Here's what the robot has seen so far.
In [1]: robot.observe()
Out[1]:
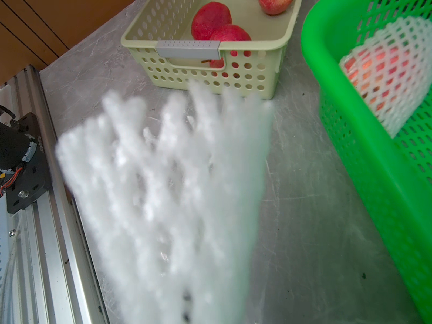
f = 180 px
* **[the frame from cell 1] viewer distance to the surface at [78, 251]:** 220 mm
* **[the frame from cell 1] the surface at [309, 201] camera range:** 192 mm
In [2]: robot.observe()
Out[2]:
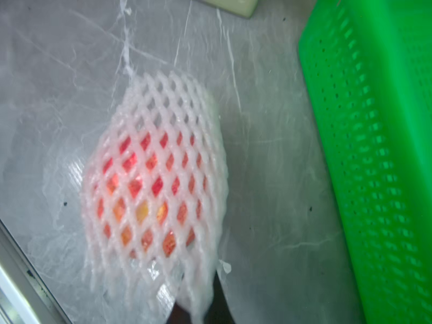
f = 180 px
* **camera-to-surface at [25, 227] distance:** 143 mm
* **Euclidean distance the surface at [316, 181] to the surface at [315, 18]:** 131 mm
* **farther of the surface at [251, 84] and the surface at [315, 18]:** the surface at [251, 84]
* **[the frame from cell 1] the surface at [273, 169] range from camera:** 212 mm
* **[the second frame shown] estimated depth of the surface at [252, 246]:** 172 mm
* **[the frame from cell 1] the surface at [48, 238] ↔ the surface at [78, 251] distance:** 58 mm
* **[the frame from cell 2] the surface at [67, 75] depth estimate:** 160 mm
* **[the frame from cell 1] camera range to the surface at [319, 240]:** 178 mm
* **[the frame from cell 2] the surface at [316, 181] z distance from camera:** 187 mm
